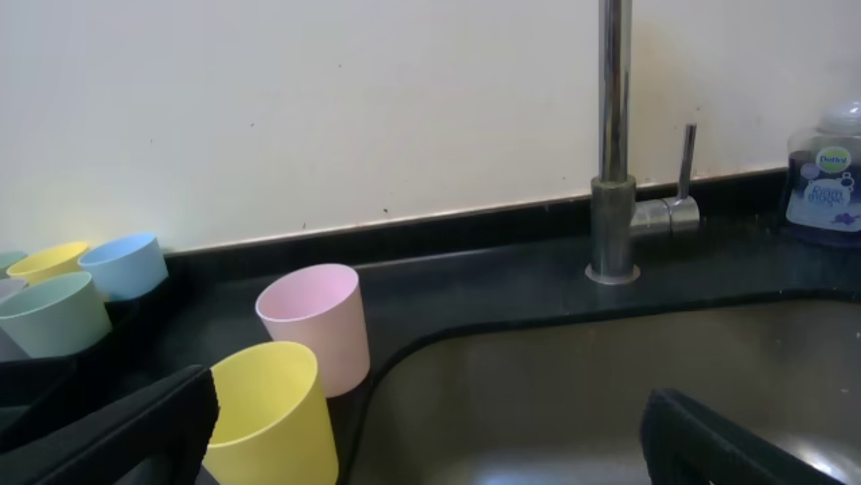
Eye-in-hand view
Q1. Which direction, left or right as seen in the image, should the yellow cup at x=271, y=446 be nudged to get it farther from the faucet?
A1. left

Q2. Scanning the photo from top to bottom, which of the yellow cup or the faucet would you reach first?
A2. the faucet

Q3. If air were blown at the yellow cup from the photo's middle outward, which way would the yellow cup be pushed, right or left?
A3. left

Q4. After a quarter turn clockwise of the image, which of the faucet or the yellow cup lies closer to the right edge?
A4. the faucet

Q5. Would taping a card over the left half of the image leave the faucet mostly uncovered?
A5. yes

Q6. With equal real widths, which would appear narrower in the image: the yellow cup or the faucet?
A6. the faucet

